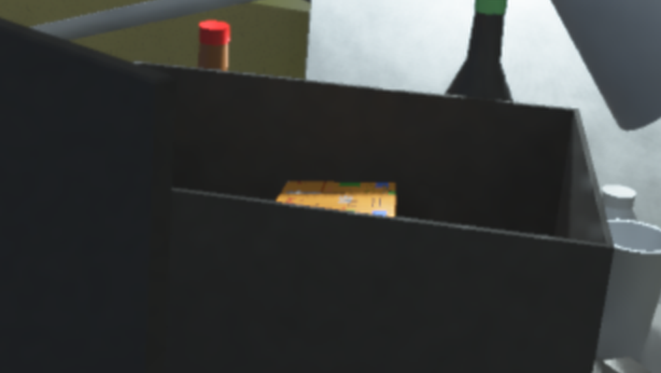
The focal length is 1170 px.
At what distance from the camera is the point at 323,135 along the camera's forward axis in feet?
3.543

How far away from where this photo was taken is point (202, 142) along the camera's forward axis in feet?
3.599

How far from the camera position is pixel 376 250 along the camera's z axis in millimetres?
791

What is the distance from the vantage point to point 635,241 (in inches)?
43.55

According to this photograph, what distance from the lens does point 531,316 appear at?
2.604 feet

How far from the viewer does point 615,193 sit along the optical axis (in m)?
1.148

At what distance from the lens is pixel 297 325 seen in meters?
0.818
